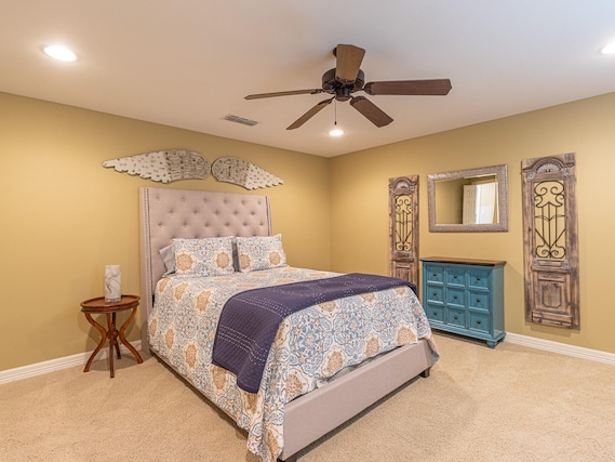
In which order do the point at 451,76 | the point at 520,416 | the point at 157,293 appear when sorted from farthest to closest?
1. the point at 157,293
2. the point at 451,76
3. the point at 520,416

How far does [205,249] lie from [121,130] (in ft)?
4.87

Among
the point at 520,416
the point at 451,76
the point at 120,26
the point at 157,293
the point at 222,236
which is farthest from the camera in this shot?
the point at 222,236

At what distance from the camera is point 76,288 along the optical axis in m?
2.97

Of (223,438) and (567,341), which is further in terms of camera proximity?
(567,341)

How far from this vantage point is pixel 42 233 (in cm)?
280

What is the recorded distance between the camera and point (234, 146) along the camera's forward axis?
4177mm

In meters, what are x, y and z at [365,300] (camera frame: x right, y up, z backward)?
(0.41, -0.50, -2.36)

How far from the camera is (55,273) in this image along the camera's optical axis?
2.86 metres

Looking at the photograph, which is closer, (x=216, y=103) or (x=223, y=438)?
(x=223, y=438)

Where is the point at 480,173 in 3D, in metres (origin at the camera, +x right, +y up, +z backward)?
(1.95, 0.65, -3.77)

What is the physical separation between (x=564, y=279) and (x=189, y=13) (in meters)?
3.85

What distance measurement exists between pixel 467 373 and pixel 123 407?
8.88 ft

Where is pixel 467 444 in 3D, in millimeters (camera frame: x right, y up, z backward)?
(915, -1223, -1909)

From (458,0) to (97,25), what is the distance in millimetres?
1983

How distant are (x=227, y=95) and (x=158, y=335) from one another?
87.9 inches

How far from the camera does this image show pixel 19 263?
106 inches

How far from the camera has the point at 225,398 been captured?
1993 millimetres

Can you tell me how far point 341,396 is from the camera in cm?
198

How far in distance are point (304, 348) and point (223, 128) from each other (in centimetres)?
278

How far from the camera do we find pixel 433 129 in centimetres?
397

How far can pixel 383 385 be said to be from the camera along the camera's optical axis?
2.30 meters

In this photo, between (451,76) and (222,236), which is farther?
(222,236)
